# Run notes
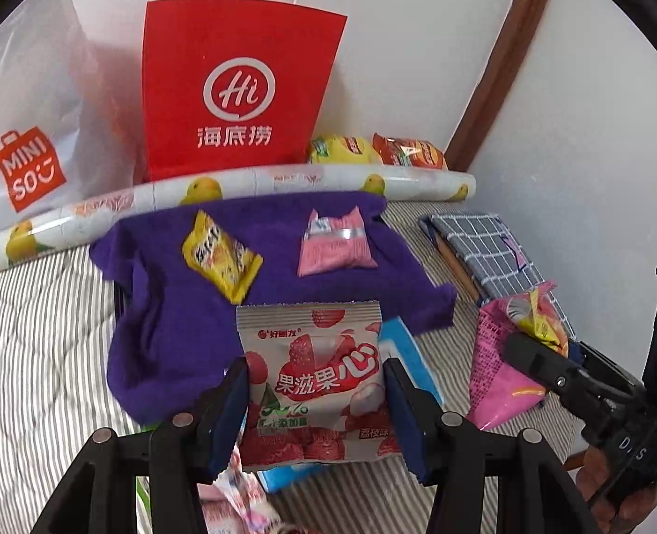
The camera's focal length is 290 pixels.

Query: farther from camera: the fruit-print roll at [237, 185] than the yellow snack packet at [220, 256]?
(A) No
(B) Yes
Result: B
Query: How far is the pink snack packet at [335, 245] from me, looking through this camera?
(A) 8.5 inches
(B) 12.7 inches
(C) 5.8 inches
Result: B
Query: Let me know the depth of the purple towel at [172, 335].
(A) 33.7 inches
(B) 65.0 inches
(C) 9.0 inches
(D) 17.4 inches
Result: C
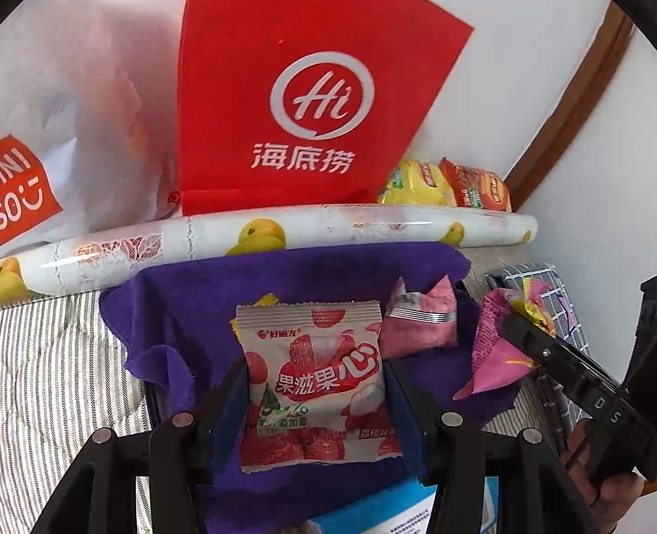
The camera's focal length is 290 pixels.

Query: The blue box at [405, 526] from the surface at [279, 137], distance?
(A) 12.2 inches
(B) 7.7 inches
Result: A
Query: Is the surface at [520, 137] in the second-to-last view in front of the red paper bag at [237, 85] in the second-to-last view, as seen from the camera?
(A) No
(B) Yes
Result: A
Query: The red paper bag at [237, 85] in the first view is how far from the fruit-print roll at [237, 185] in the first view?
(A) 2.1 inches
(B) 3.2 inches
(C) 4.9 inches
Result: C
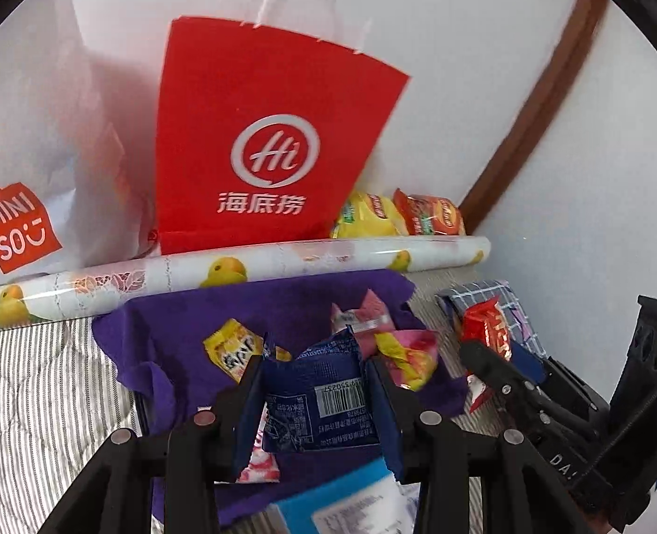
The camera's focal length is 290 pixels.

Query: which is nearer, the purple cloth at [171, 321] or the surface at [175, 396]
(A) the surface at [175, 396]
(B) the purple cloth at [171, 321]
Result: A
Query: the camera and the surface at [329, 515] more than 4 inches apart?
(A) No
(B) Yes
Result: B
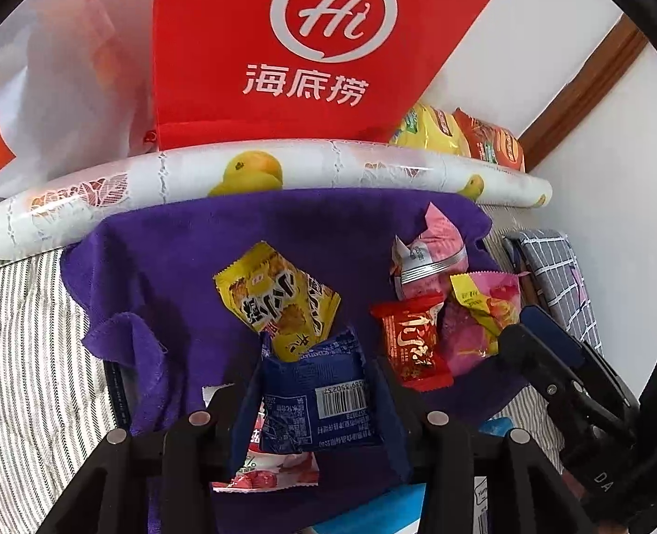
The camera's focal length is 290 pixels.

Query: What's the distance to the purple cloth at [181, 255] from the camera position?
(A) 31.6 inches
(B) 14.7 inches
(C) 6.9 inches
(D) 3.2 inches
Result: C
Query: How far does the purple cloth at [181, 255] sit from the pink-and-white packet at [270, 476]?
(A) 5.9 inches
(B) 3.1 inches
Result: A
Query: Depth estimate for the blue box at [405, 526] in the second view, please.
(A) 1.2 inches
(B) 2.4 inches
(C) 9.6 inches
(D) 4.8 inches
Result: D
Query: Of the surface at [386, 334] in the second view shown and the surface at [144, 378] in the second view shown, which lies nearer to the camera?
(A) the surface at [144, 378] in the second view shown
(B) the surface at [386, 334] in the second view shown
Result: A
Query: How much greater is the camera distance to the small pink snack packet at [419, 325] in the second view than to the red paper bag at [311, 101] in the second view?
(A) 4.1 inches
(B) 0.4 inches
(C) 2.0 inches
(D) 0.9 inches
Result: C
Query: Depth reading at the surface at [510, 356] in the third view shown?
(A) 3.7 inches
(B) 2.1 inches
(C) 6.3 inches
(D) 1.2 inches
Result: C
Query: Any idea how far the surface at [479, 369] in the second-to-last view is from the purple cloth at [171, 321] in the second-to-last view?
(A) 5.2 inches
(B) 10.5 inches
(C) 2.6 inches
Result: B
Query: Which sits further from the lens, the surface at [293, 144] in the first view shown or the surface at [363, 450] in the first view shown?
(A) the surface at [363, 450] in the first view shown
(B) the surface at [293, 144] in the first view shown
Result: B
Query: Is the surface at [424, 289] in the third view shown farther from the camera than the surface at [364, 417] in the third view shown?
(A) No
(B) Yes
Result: B
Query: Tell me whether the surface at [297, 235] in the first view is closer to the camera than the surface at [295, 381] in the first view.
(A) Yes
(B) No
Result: B
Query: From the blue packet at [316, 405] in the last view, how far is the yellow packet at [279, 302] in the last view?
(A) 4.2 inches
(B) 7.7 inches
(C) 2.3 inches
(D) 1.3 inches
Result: C
